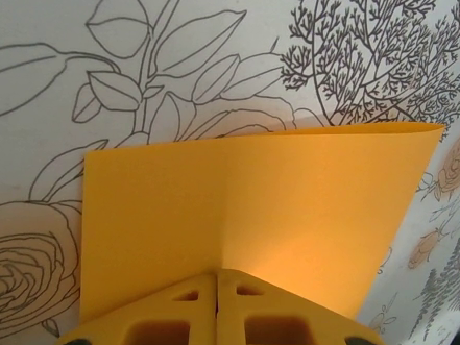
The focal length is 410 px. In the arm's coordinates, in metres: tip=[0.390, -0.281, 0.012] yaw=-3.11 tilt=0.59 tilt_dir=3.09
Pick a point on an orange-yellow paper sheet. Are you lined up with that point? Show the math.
Orange-yellow paper sheet: at (299, 210)
Spot straight below the gripper: (213, 288)
Offset right in the picture ~ 0.023 m
Offset up in the picture ~ 0.014 m
Picture right, in the arm's axes = (cos(yaw), sin(yaw)) = (cos(-3.11), sin(-3.11)) = (-1.000, -0.032)
Picture up, in the arm's axes = (-sin(yaw), cos(yaw)) = (0.032, -1.000)
Move = offset right * picture right + offset up * picture up = 0.023 * (-1.000, -0.032) + 0.014 * (0.032, -1.000) = (-0.023, -0.015) m
New position = tip + move = (0.390, -0.281) + (-0.023, -0.015) = (0.367, -0.296) m
Length of the move = sqrt((-0.023)**2 + (-0.015)**2) = 0.027 m
Lined up (within 0.02 m)? 0.027 >= 0.02, so no
